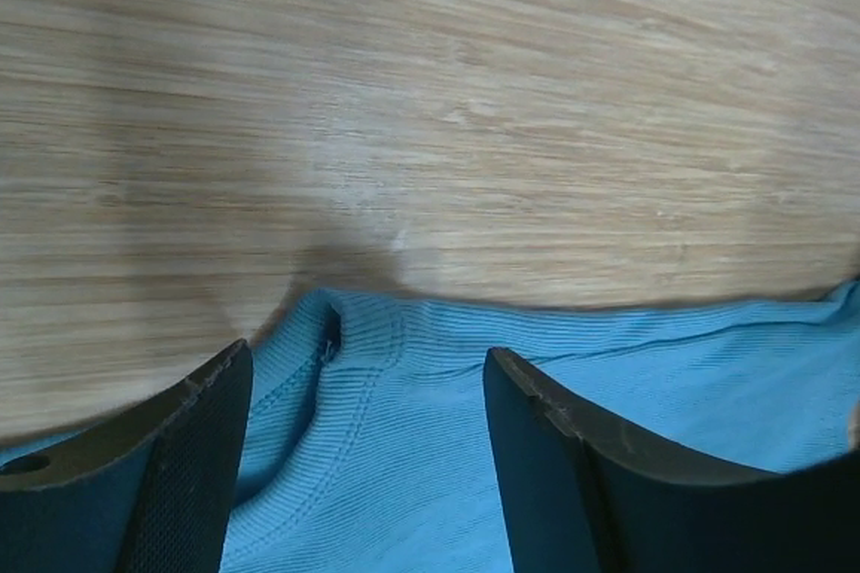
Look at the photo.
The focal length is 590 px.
<question>Left/right offset of the cloth at (365,526) with respect to the end effector in centimetres?</question>
<answer>left by 0.3 cm</answer>
